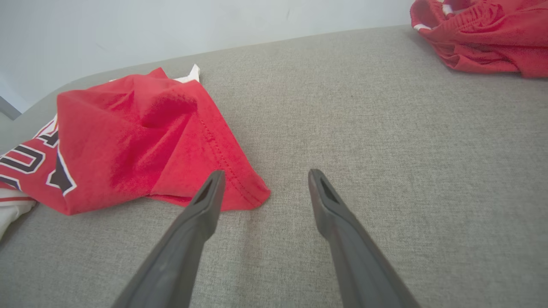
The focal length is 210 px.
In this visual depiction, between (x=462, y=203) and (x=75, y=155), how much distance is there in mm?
261

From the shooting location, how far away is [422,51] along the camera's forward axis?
231 mm

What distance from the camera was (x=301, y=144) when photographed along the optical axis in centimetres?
17.2

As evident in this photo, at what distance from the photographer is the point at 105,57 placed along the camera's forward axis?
24.18 inches

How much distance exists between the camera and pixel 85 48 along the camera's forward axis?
599 mm

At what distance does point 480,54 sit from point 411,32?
0.377 ft

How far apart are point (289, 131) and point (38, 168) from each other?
0.760ft

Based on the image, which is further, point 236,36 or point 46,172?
point 236,36

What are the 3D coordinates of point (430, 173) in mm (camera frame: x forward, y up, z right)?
(135, -13, 103)

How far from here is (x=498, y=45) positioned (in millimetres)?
172

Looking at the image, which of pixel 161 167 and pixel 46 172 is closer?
pixel 161 167

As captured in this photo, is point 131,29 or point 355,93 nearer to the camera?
point 355,93

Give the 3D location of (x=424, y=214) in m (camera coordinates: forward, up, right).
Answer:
(0.121, -0.036, 0.088)

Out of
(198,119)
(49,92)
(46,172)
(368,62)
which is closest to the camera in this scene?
(198,119)

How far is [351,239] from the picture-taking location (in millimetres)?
72

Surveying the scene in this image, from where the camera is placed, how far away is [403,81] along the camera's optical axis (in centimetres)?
19.8

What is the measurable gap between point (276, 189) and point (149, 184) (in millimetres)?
96

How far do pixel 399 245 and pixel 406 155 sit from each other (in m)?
0.064

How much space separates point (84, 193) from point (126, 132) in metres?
0.053

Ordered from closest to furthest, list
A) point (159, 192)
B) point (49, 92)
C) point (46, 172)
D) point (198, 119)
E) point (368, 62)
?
point (198, 119)
point (159, 192)
point (46, 172)
point (368, 62)
point (49, 92)

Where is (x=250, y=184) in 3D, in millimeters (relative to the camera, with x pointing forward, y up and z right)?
(133, -20, -15)

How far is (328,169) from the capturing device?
153 millimetres

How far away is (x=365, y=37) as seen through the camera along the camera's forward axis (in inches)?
11.20
